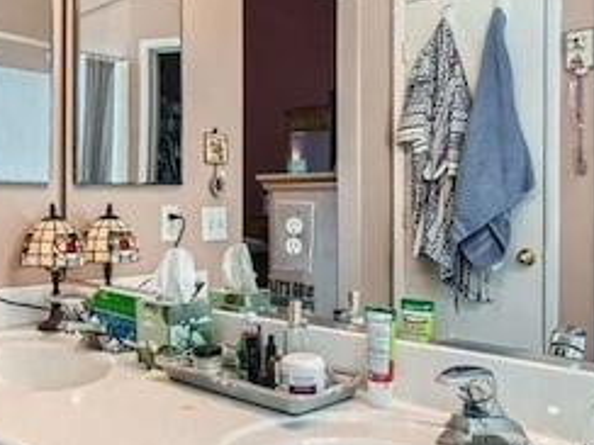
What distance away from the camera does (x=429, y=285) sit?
1176 millimetres

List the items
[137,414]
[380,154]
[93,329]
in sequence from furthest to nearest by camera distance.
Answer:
[93,329]
[380,154]
[137,414]

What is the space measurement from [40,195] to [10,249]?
160 mm

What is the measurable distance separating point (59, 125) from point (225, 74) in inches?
20.2

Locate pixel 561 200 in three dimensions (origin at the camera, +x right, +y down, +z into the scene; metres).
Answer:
(0.37, -0.03, 1.05)

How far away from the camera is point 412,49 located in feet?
3.80

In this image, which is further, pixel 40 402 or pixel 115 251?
pixel 115 251

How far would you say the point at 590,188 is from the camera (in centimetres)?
103

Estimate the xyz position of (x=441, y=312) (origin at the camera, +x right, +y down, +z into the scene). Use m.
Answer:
(0.23, 0.14, 1.16)

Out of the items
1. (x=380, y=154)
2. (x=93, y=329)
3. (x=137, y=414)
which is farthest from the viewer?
(x=93, y=329)

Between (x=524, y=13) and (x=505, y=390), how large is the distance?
55 cm

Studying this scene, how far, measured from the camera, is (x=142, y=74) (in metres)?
1.69

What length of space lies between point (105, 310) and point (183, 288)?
22 centimetres

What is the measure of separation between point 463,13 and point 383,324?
51cm

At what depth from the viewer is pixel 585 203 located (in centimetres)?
103

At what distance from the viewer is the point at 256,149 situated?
1.45m

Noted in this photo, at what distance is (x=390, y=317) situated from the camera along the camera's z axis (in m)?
1.11

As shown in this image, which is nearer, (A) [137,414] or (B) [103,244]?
(A) [137,414]

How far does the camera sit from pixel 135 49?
1.70 metres

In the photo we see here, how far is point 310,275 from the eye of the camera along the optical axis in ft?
4.37

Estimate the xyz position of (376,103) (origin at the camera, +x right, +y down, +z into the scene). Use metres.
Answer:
(0.13, -0.21, 1.22)

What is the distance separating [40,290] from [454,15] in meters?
1.20

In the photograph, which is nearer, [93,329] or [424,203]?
[424,203]
